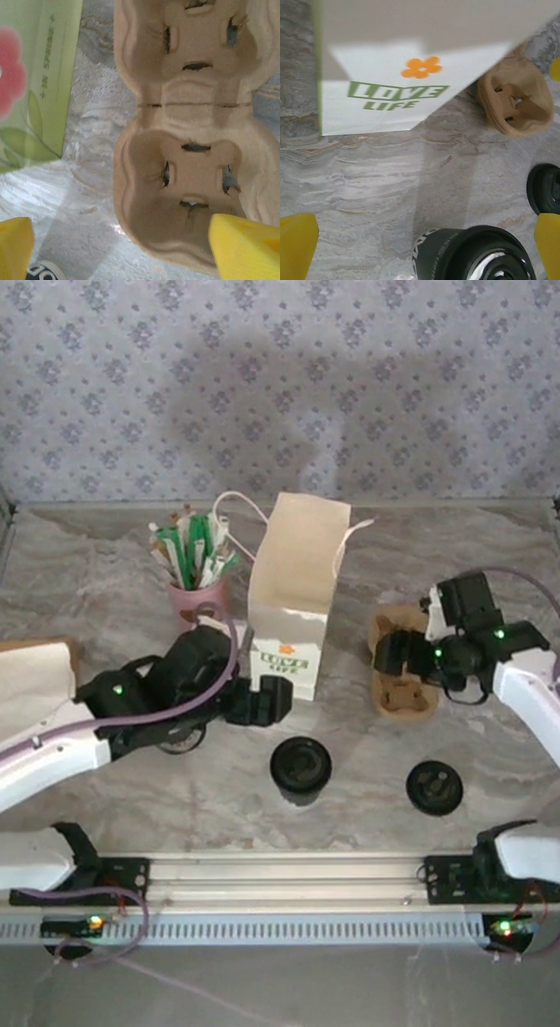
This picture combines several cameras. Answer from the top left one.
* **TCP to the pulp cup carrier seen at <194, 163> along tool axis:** 8.7 cm
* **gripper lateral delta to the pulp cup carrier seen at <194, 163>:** 6.0 cm right
